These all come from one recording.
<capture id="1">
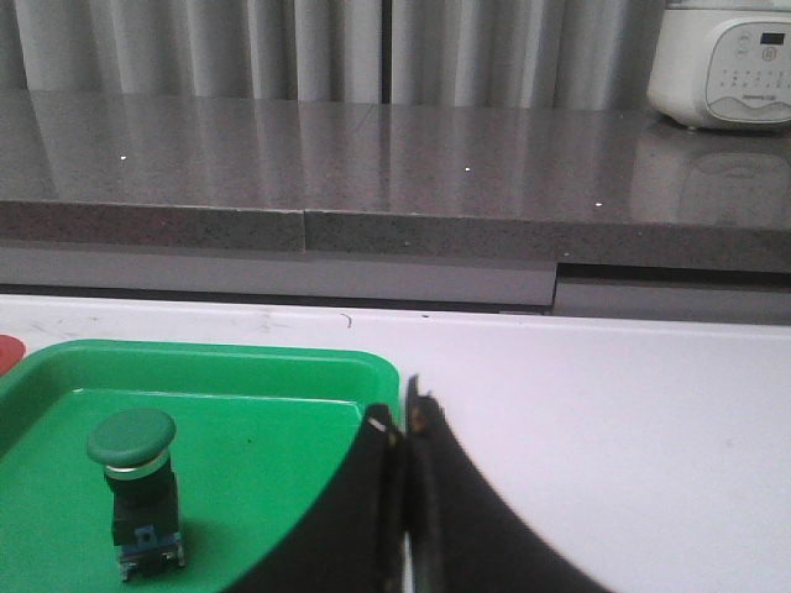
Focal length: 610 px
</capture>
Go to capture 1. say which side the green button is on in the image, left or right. Left.
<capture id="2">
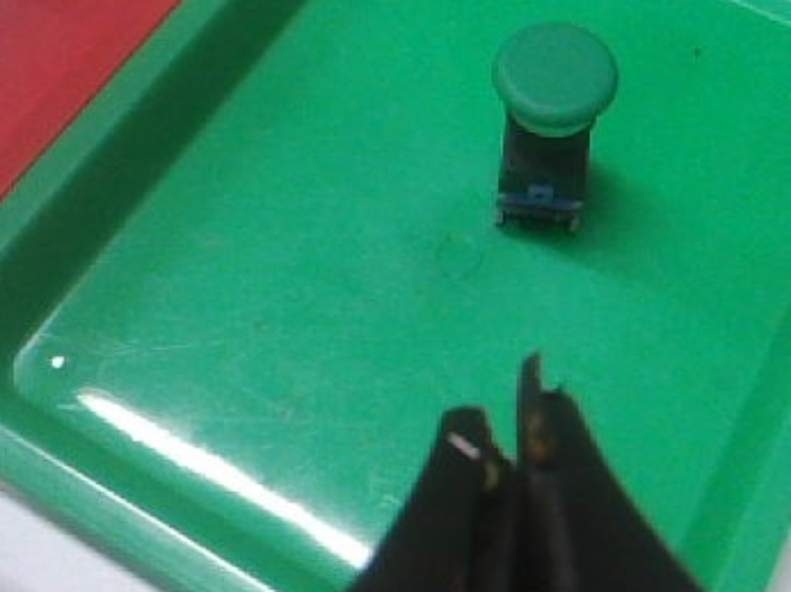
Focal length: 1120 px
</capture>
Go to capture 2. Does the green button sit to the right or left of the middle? Right.
